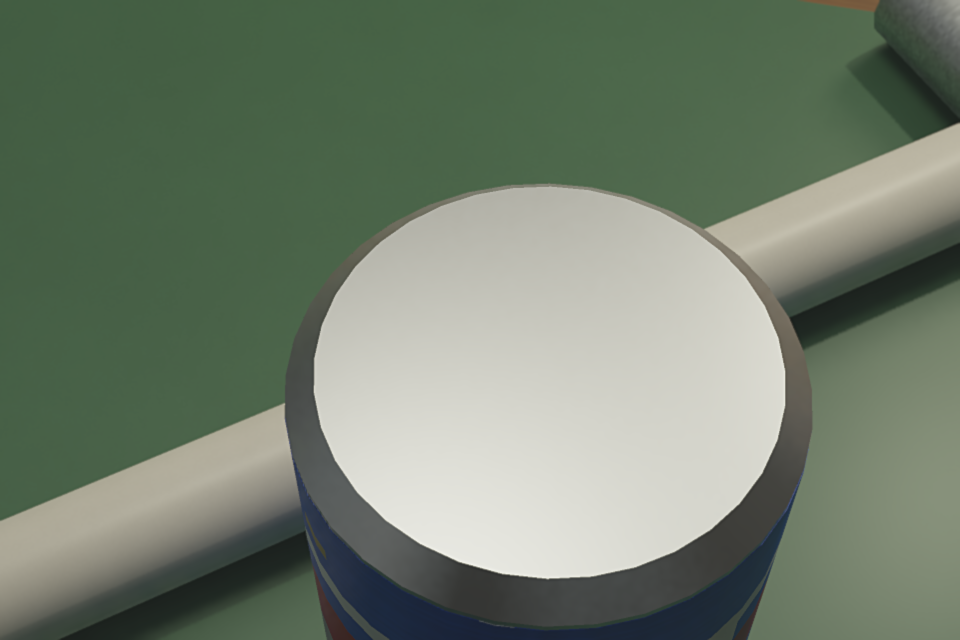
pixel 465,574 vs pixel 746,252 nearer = pixel 465,574
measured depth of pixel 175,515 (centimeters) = 28.8
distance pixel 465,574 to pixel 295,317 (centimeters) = 17.8
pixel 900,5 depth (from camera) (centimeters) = 37.6
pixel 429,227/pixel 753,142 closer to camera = pixel 429,227
